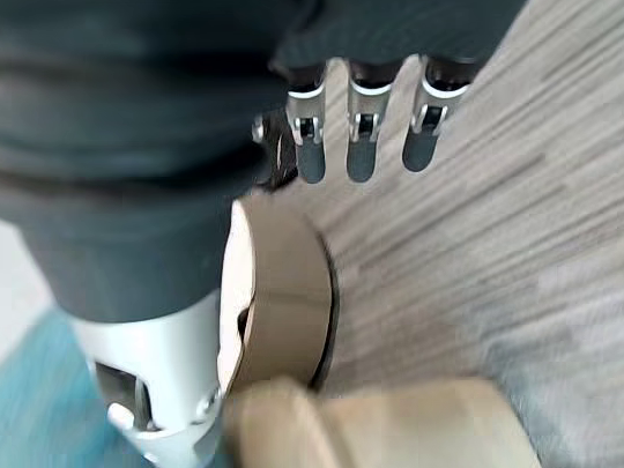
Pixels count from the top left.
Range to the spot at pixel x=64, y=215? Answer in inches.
1.7 in from the camera.

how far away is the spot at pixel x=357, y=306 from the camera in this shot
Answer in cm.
Estimated at 79.5 cm.

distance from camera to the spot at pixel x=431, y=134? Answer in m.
Estimated at 0.173 m.

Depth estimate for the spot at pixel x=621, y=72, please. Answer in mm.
Its depth is about 581 mm.

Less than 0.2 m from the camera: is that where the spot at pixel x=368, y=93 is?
Yes

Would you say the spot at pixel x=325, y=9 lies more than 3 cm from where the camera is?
Yes

